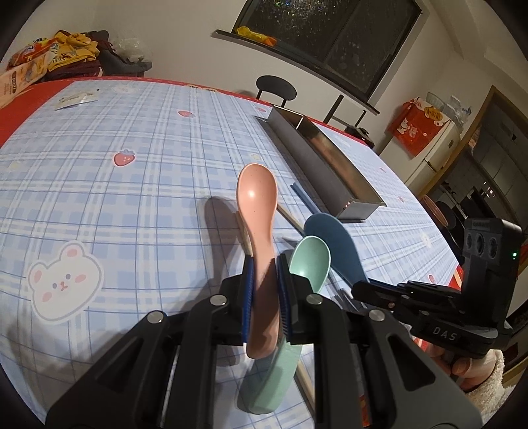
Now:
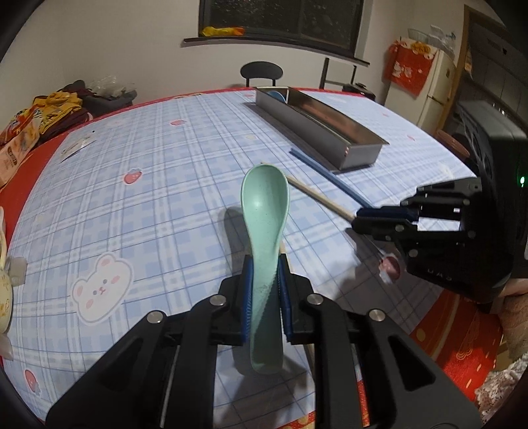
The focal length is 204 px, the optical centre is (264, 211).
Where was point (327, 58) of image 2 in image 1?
[341, 95]
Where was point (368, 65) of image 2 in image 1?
[377, 114]
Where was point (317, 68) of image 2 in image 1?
[329, 102]
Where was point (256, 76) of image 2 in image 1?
[270, 90]
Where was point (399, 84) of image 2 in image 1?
[400, 140]
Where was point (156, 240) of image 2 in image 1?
[135, 246]
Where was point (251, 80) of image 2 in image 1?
[263, 93]
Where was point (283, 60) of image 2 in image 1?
[300, 84]
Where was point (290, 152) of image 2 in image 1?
[292, 186]
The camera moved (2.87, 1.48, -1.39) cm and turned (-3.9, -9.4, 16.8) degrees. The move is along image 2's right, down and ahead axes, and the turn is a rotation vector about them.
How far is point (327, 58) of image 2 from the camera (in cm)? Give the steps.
In image 1: (341, 95)
Lens distortion: too large to triangulate
Depth by eye ≈ 120.3 cm
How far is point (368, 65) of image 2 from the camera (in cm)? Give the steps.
In image 1: (377, 114)
Lens distortion: too large to triangulate
Depth by eye ≈ 136.6 cm
